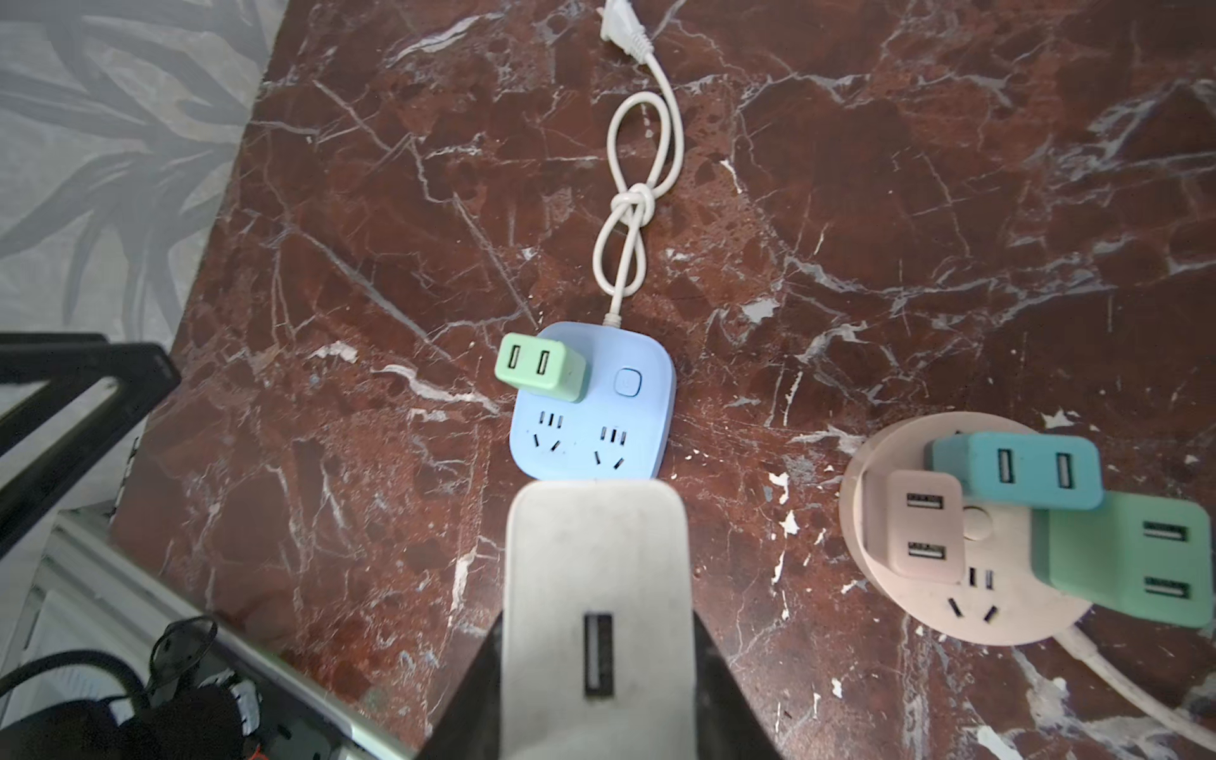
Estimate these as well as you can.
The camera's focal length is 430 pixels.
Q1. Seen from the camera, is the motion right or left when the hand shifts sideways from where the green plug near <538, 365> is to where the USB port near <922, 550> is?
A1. right

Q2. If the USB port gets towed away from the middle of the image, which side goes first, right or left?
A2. right

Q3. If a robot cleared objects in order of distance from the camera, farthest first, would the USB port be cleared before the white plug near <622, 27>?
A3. no

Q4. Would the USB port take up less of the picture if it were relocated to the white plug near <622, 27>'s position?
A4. yes

